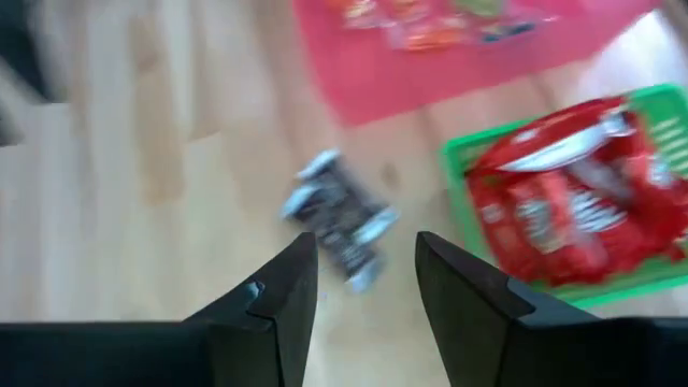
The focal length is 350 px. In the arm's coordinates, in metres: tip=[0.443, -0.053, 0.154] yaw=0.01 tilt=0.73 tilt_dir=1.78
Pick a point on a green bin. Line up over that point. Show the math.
Green bin: at (658, 101)
Spot straight below the gripper: (393, 291)
Gap right in the picture ≈ 0.169 m
Gap up in the picture ≈ 0.107 m
Picture right, in the arm's axes = (cos(yaw), sin(yaw)) = (cos(0.01), sin(0.01)) = (1.000, 0.010)
Picture up, in the arm's axes = (-sin(yaw), cos(yaw)) = (-0.010, 1.000)
Move = gap right × picture right + gap up × picture up = 0.169 × (1.000, 0.010) + 0.107 × (-0.010, 1.000) = (0.168, 0.109) m
New position = tip + move = (0.443, -0.053) + (0.168, 0.109) = (0.611, 0.056) m
Distance to move = √(0.168² + 0.109²) = 0.200 m
Lined up to begin with (within 0.02 m)? 0.200 ≥ 0.02, so no
